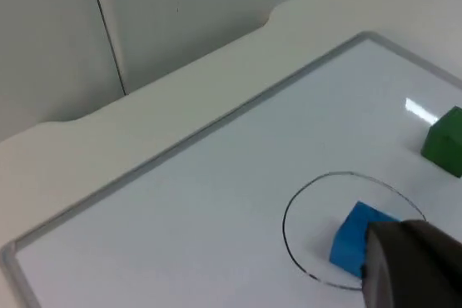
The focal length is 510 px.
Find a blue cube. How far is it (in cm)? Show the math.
Location: (348, 251)
Endpoints: (340, 267), (377, 210)
Size in the image = √((377 - 340)² + (267 - 210)²) = 68 px
Actual size ≈ 6.6 cm
Distance = focal length × actual size / size in the image = 510 × 6.6 / 68 = 49.5 cm
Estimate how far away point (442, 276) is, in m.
0.091
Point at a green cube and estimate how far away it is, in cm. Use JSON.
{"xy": [442, 147], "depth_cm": 56.2}
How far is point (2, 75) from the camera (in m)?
0.622
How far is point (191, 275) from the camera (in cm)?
51.2
